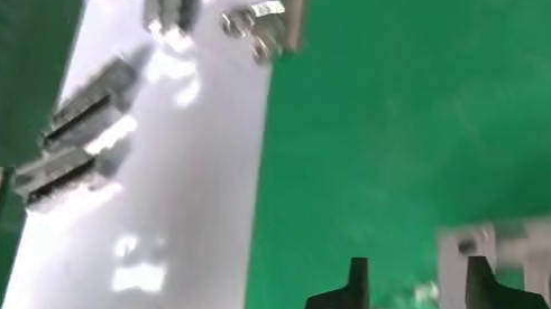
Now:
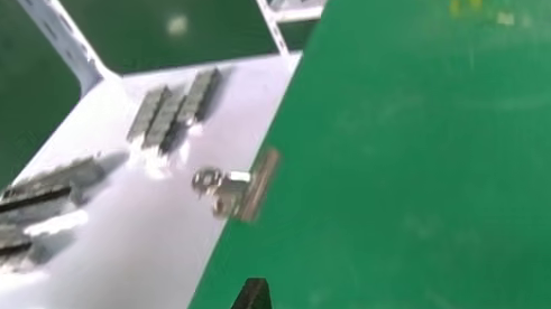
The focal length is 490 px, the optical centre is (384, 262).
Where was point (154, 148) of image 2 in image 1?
[174, 29]
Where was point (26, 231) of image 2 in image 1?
[86, 149]
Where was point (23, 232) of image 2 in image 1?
[84, 151]
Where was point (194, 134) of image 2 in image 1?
[209, 2]
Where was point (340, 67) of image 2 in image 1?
out of view
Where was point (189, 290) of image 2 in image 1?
[255, 160]
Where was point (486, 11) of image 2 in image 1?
out of view
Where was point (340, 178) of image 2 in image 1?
out of view
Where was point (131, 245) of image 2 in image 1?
[186, 134]
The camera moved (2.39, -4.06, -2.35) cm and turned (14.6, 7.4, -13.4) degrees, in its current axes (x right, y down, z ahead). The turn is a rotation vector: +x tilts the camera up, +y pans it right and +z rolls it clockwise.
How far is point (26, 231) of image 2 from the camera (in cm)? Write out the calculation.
Same point in image 1: (86, 149)
Lens distortion: small
Without the rotation = (86, 149) rotated by (-14.6, -7.4, 13.4) degrees = (31, 195)
Parallax in y = 195 − 231 = -36 px
Pixels from centre = 195 − 262 = -67 px
Depth = (focal length × move down − pixels from centre × move ahead) / parallax = (490 × (-4.06) − (-67) × (-2.35)) / (-36) = (-1989.4 − 157.45) / (-36) = -2146.85 / (-36) = 59.6 cm
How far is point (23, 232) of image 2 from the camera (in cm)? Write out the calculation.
Same point in image 1: (84, 151)
Lens distortion: too large to triangulate
Estimated depth ≈ 57.4 cm
